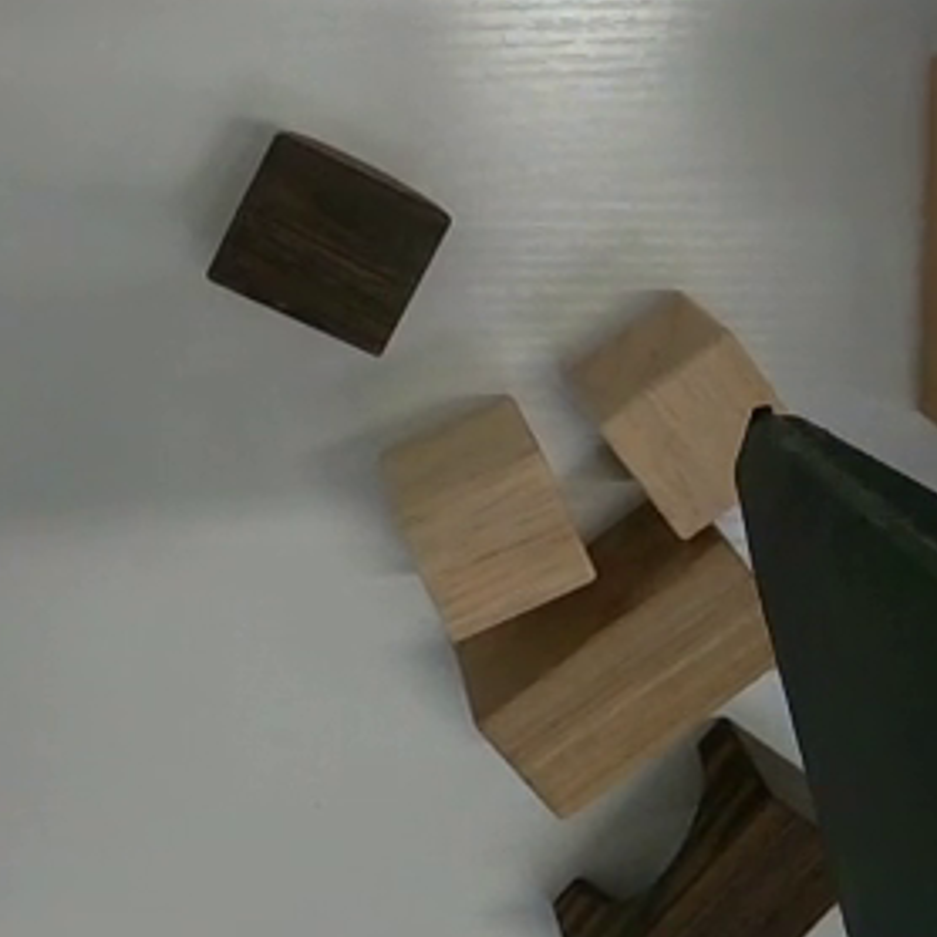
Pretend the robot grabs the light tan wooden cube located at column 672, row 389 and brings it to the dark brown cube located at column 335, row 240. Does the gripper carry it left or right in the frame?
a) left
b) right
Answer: a
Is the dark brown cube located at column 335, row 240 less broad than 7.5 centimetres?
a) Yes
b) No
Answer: a
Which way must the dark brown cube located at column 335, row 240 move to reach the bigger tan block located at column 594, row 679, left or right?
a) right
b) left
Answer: a
